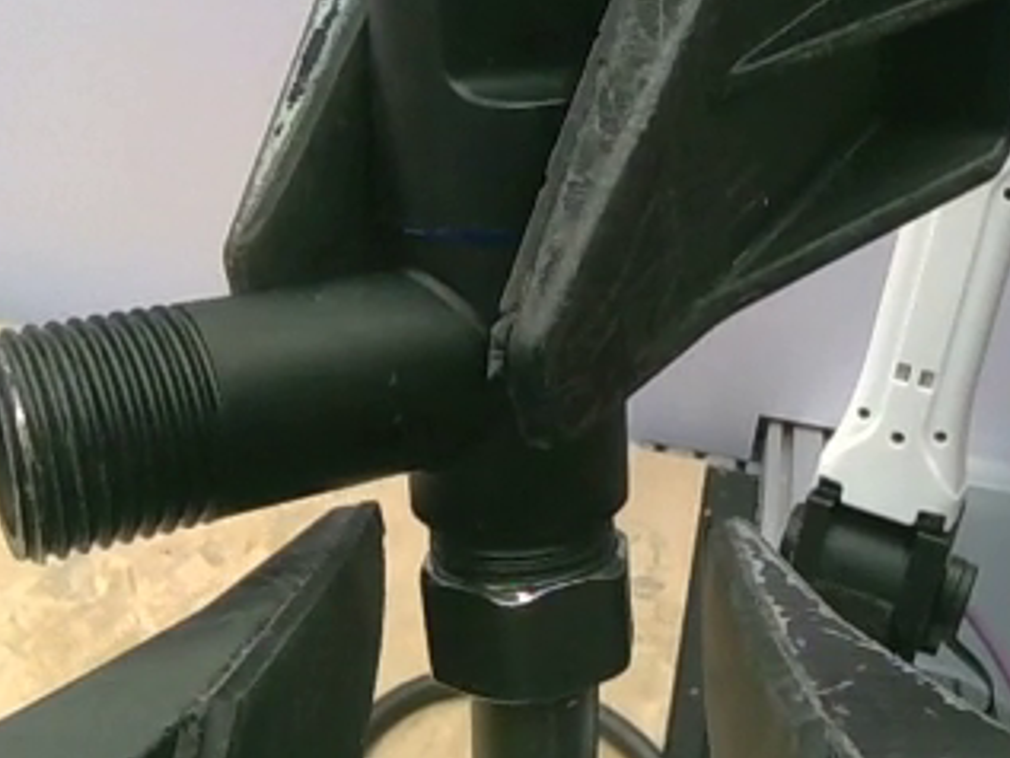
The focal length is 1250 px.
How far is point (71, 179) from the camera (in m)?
0.923
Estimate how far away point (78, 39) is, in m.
0.873
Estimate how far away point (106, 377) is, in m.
0.101
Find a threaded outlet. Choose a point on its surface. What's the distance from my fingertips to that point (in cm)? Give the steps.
Where the fingertips would meet: at (537, 540), depth ≈ 14.8 cm
Threaded outlet: at (93, 406), depth ≈ 10.0 cm
Ahead = object depth − fingertip depth = 10.0 − 14.8 = -4.8 cm
Right of the fingertips ≈ -3.3 cm
Down from the fingertips ≈ -1.9 cm
Distance = √(ahead² + right² + down²) = √((-4.8)² + (-3.3)² + (-1.9)²) = 6.1 cm
